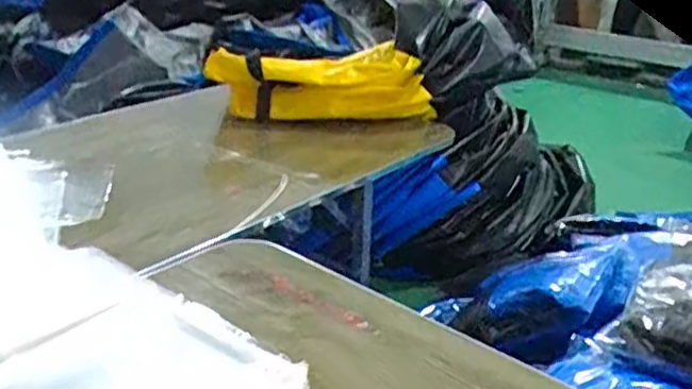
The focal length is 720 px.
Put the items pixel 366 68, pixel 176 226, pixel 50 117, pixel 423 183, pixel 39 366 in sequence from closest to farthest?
pixel 39 366 < pixel 176 226 < pixel 366 68 < pixel 423 183 < pixel 50 117

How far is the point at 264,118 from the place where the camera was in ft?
5.174

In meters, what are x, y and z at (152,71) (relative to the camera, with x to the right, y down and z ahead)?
(-0.675, -0.430, 2.509)

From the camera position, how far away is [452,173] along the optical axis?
68.63 inches

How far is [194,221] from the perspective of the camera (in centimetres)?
111.7

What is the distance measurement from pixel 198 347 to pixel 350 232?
31.76 inches

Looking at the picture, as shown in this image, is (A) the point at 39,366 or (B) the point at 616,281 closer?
(A) the point at 39,366

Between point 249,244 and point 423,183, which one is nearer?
point 249,244

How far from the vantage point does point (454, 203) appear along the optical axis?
176.3 cm

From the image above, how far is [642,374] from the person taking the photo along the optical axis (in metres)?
0.910

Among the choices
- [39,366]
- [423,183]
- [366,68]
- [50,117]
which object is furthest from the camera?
[50,117]

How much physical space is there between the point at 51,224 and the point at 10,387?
432 mm

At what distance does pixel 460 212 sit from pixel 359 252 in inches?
13.95

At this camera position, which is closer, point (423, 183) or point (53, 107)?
point (423, 183)

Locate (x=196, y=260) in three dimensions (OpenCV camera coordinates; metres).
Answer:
(-0.201, 0.090, 0.966)

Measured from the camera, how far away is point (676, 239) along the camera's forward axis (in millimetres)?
1212

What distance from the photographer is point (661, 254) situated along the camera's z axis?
1.185 meters

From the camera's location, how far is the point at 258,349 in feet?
2.430

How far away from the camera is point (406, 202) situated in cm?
167.3

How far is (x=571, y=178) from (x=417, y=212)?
664mm

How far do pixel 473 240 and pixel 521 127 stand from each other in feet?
1.073

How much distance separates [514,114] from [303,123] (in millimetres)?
608

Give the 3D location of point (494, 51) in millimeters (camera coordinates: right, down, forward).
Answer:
(318, -307, 1538)
